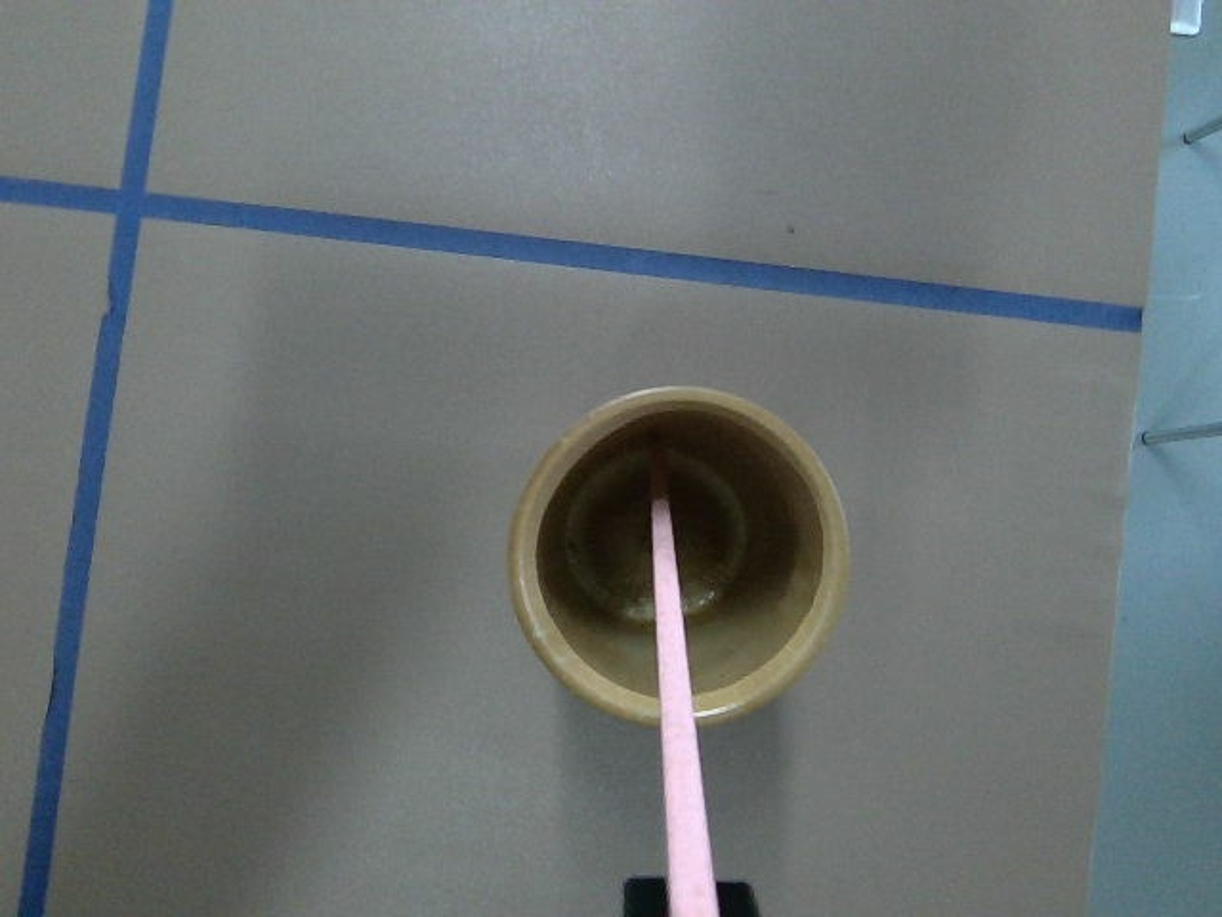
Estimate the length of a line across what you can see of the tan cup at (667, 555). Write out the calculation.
Actual size ≈ 8.4 cm
Edges: (510, 555), (848, 555)
Size in the image = 848 - 510 = 338 px
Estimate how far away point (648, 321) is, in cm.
34.7
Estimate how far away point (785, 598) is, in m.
0.238
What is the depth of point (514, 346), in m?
0.347
